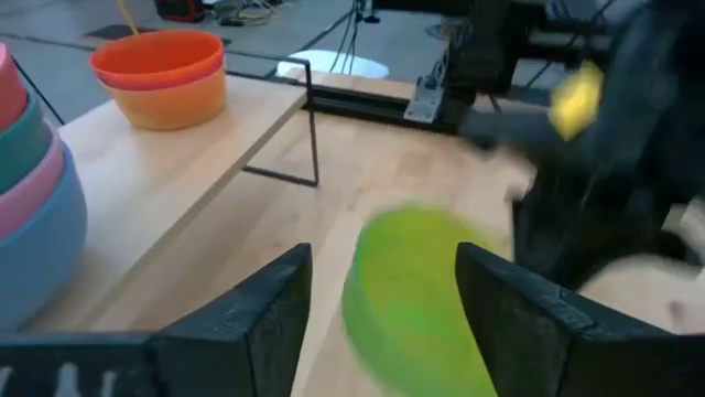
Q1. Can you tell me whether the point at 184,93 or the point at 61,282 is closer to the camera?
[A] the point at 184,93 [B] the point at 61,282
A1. [B] the point at 61,282

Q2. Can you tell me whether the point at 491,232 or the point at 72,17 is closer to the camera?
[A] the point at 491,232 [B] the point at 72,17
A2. [A] the point at 491,232

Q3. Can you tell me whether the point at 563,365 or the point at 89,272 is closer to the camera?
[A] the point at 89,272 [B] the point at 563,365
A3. [B] the point at 563,365

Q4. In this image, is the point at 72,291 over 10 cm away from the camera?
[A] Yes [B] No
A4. [A] Yes

